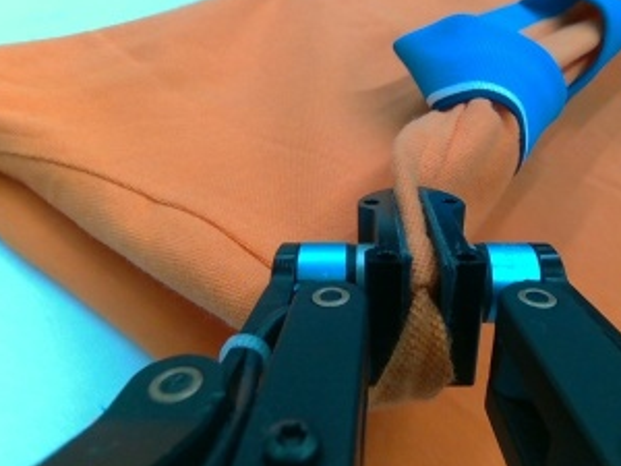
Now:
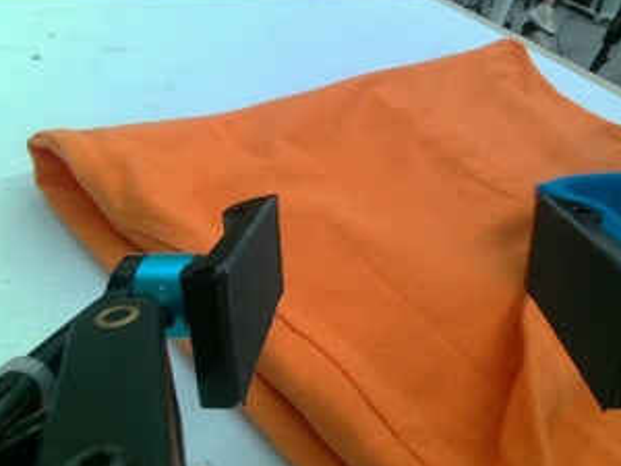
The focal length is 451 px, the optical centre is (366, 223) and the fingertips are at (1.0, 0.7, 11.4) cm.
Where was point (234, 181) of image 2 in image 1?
[108, 86]
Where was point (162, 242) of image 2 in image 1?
[5, 152]
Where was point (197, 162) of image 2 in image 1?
[69, 75]
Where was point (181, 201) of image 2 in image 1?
[30, 110]
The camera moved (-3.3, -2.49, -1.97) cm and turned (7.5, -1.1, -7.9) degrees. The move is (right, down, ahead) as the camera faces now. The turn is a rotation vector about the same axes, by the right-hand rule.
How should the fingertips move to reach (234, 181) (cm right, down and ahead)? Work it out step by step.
Match in image 1: (108, 86)
Lens distortion: small
Corrected for the turn = (108, 86) rotated by (-7.5, 1.1, 7.9) degrees = (144, 118)
Shift in x = 144 - 234 = -90 px
Pixels from centre = 144 - 366 = -222 px
Depth = (focal length · move right - pixels from centre · move ahead) / shift = (451 · (-3.3) - (-222) · (-1.97)) / (-90) = (-1488.3 - 437.34) / (-90) = -1925.64 / (-90) = 21.4 cm
Right of the camera = (x - centre x) · depth / focal length = (234 - 366) · 21.4 / 451 = -6.3 cm
Down from the camera = (y - centre y) · depth / focal length = (181 - 223) · 21.4 / 451 = -2.0 cm
From the fingertips = (right, down, depth) - fingertips = (-6.3, -2.0, 21.4) - (1.0, 0.7, 11.4) = (-7.3, -2.7, 10.0) cm
Between the fingers? no
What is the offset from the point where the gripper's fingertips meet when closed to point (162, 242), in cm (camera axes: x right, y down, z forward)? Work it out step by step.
Match in image 1: (5, 152)
Lens distortion: small
Corrected for the turn = (5, 152) rotated by (-7.5, 1.1, 7.9) degrees = (34, 165)
Shift in x = 34 - 162 = -128 px
Pixels from centre = 34 - 366 = -332 px
Depth = (focal length · move right - pixels from centre · move ahead) / shift = (451 · (-3.3) - (-332) · (-1.97)) / (-128) = (-1488.3 - 654.04) / (-128) = -2142.34 / (-128) = 16.7 cm
Right of the camera = (x - centre x) · depth / focal length = (162 - 366) · 16.7 / 451 = -7.6 cm
Down from the camera = (y - centre y) · depth / focal length = (242 - 223) · 16.7 / 451 = 0.7 cm
From the fingertips = (right, down, depth) - fingertips = (-7.6, 0.7, 16.7) - (1.0, 0.7, 11.4) = (-8.6, 0.0, 5.3) cm
Between the fingers? no
